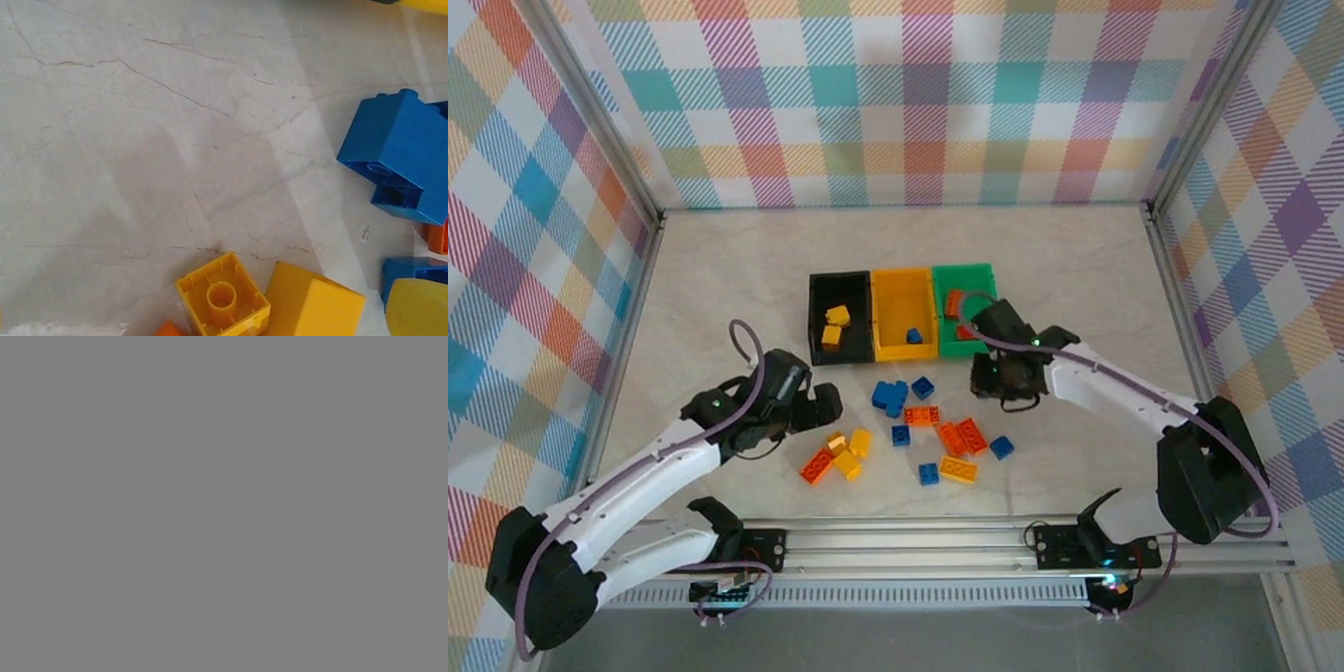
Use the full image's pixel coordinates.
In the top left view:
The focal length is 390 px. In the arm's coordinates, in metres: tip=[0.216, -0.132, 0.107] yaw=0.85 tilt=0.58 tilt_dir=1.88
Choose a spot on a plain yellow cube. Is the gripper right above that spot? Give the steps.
Plain yellow cube: at (313, 316)
Spot straight below the gripper: (126, 237)
Offset right in the image ≈ 0.078 m
Offset up in the image ≈ -0.034 m
Image right, in the arm's axes = (cos(yaw), sin(yaw)) = (cos(0.85), sin(0.85)) = (0.660, 0.751)
Image up, in the arm's axes = (-sin(yaw), cos(yaw)) = (-0.751, 0.660)
Move = offset right × image right + offset up × image up = 0.078 × (0.660, 0.751) + (-0.034) × (-0.751, 0.660) = (0.077, 0.036) m
Target = tip + move = (0.216, -0.132) + (0.077, 0.036) = (0.293, -0.096) m
Distance to move = √(0.077² + 0.036²) = 0.085 m
Lined up (within 0.02 m)? 0.085 ≥ 0.02, so no
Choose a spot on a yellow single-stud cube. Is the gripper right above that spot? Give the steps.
Yellow single-stud cube: at (223, 295)
Spot straight below the gripper: (126, 237)
Offset right in the image ≈ 0.042 m
Offset up in the image ≈ -0.027 m
Image right, in the arm's axes = (cos(yaw), sin(yaw)) = (cos(0.85), sin(0.85)) = (0.660, 0.751)
Image up, in the arm's axes = (-sin(yaw), cos(yaw)) = (-0.751, 0.660)
Move = offset right × image right + offset up × image up = 0.042 × (0.660, 0.751) + (-0.027) × (-0.751, 0.660) = (0.048, 0.014) m
Target = tip + move = (0.216, -0.132) + (0.048, 0.014) = (0.264, -0.118) m
Distance to move = √(0.048² + 0.014²) = 0.050 m
Lined up (within 0.02 m)? 0.050 ≥ 0.02, so no
